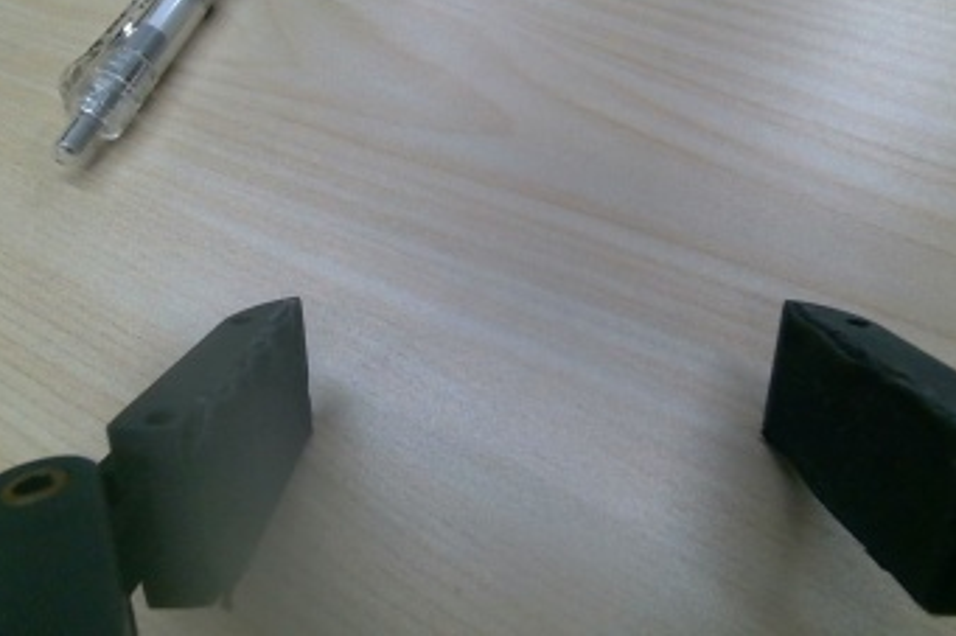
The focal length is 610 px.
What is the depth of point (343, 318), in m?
0.11
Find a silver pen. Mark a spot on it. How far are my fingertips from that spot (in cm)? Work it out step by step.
Where the fingertips would meet: pixel (532, 334), depth: about 11.2 cm
Silver pen: pixel (107, 82), depth: about 13.0 cm
Ahead = object depth - fingertip depth = 13.0 - 11.2 = 1.8 cm
Right of the fingertips: about -9.0 cm
Down from the fingertips: about -5.3 cm
Distance = sqrt(ahead^2 + right^2 + down^2) = sqrt(1.8^2 + (-9.0)^2 + (-5.3)^2) = 10.6 cm
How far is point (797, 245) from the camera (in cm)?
12.0
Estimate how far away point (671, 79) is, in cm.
14.3
